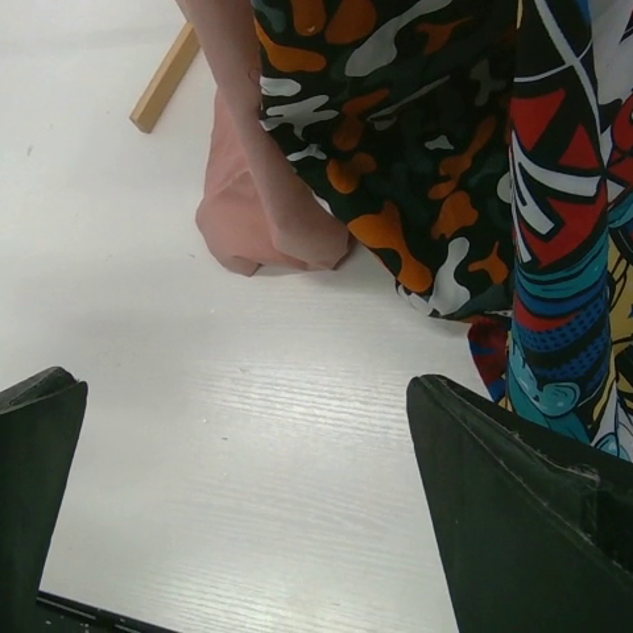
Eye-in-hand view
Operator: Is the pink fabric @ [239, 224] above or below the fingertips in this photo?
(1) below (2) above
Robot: 2
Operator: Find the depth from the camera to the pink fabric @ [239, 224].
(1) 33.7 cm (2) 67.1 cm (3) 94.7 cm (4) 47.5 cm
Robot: 4
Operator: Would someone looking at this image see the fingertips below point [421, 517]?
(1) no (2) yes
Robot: 1
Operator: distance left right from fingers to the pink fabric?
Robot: 0.9 cm to the left
